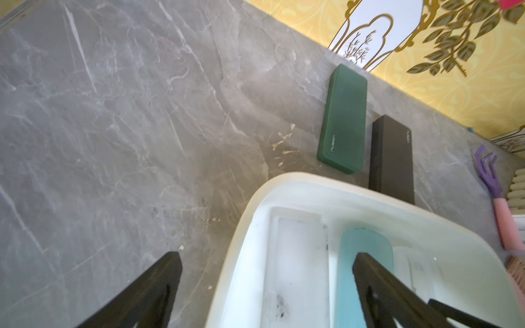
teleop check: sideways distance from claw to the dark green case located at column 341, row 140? Laterally, the dark green case located at column 341, row 140 lies away from the gripper tips by 12.4cm right.
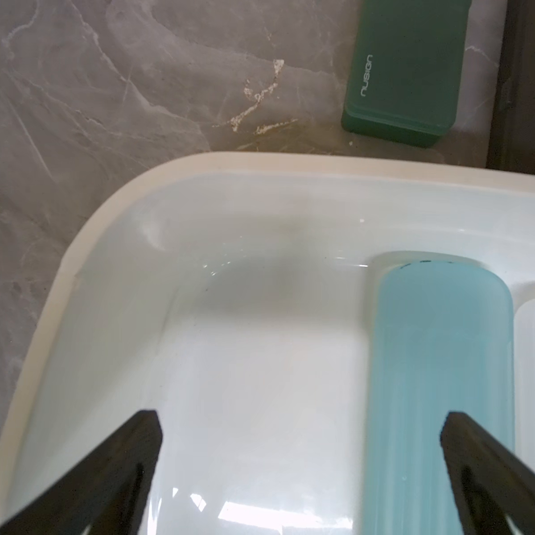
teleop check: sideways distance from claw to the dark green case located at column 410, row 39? Laterally, the dark green case located at column 410, row 39 lies away from the gripper tips by 7.3cm right.
